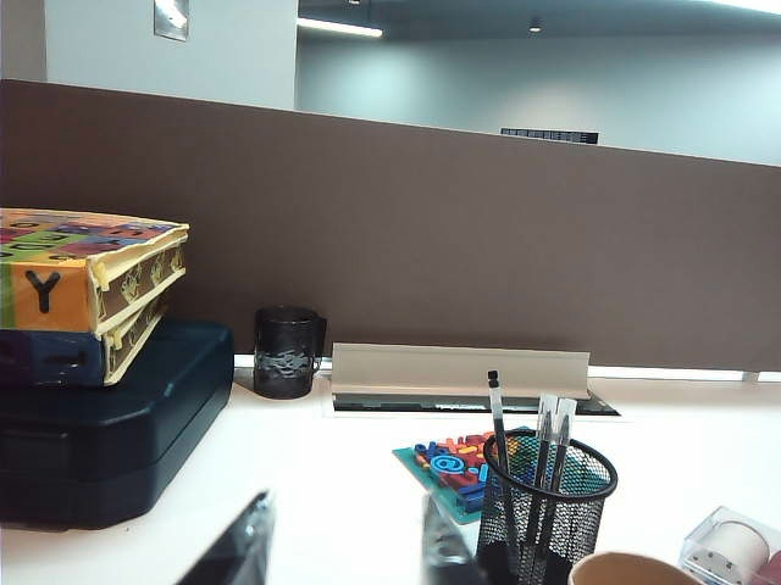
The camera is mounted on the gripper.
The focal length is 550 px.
The gripper's vertical error to the tan paper cup, expressed in its own frame, is 19 centimeters down.
Measured along the approach axis, the fingertips are short of the tan paper cup by 13 centimeters.
The side of the gripper that the tan paper cup is on is the right.
